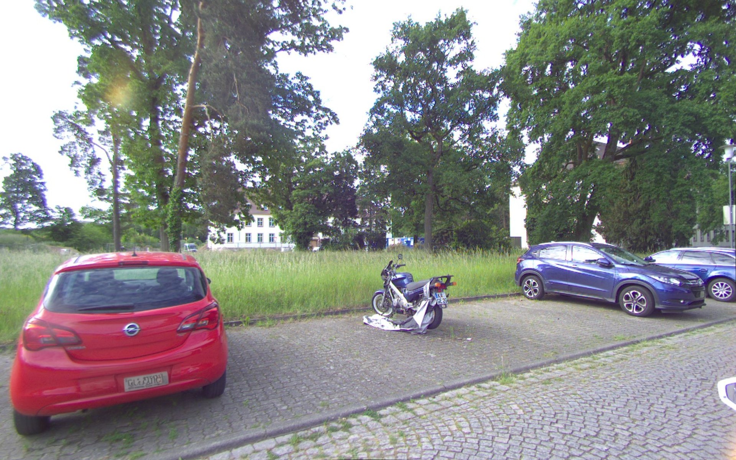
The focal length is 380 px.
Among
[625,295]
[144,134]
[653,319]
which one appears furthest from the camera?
[144,134]

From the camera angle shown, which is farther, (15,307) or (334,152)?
(334,152)

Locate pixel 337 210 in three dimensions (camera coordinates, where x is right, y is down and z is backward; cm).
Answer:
(-461, -298, -5162)

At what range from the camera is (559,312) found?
8342 mm

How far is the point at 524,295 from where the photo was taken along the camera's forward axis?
422 inches

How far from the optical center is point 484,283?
11.5 m

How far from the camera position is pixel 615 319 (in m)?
7.62

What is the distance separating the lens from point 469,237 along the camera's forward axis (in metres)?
34.2

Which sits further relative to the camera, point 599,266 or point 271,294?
point 599,266

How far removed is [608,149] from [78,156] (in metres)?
50.3

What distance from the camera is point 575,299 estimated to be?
1018cm

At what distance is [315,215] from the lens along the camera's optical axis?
49695mm

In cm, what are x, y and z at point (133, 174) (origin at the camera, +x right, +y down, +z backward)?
(-1616, -382, -2564)

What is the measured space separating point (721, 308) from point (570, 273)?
3.32 m

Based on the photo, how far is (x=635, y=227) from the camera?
135ft

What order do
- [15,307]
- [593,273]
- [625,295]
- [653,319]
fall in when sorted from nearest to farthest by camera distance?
[15,307], [653,319], [625,295], [593,273]

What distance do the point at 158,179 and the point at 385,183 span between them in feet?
49.5

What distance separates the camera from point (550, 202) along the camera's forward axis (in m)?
30.0

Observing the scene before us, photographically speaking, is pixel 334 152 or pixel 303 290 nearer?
pixel 303 290

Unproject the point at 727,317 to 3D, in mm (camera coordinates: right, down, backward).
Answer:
(7622, 1748, -8064)

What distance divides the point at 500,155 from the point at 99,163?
131 feet

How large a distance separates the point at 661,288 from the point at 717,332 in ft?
4.94

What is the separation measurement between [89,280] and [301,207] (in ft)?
151
